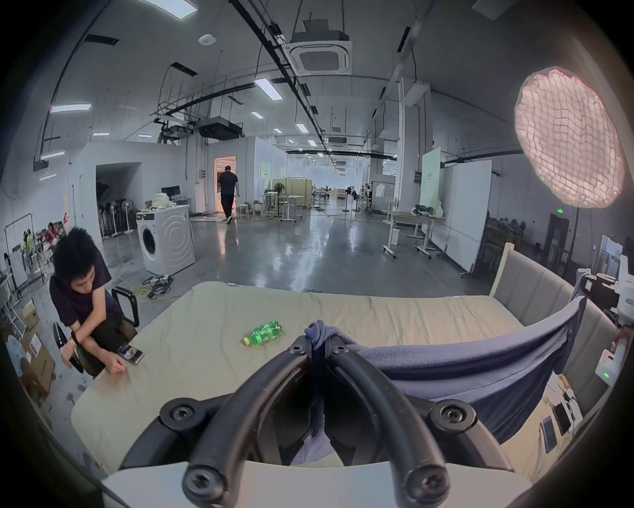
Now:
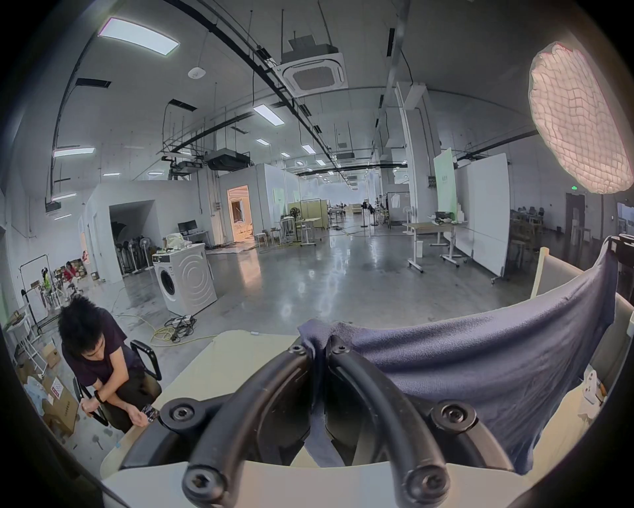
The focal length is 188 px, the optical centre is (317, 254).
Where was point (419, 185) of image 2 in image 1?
[405, 179]
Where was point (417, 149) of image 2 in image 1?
[408, 145]
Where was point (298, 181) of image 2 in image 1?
[287, 158]
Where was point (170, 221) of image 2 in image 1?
[154, 185]
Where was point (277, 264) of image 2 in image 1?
[256, 235]
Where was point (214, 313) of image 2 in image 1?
[192, 274]
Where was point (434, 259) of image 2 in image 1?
[408, 248]
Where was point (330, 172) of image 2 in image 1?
[320, 154]
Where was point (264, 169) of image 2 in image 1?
[255, 142]
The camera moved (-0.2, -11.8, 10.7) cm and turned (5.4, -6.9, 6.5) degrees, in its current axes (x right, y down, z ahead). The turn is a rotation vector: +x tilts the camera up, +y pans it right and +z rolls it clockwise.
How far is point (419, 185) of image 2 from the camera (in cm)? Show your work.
Same point in image 1: (405, 179)
Lens distortion: too large to triangulate
Depth by eye ~ 482.6 cm
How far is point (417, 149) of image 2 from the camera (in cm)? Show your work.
Same point in image 1: (408, 145)
Lens distortion: too large to triangulate
Depth by eye ~ 455.9 cm
